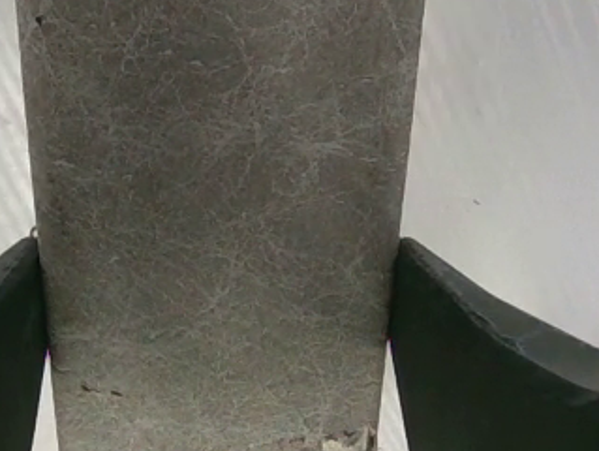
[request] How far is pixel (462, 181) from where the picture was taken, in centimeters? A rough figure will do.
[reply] 20
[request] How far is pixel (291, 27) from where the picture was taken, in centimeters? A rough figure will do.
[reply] 11
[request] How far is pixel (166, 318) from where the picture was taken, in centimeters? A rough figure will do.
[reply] 11
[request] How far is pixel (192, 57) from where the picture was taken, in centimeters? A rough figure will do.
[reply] 11
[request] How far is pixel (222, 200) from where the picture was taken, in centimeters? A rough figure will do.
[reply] 12
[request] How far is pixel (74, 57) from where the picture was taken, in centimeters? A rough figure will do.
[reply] 11
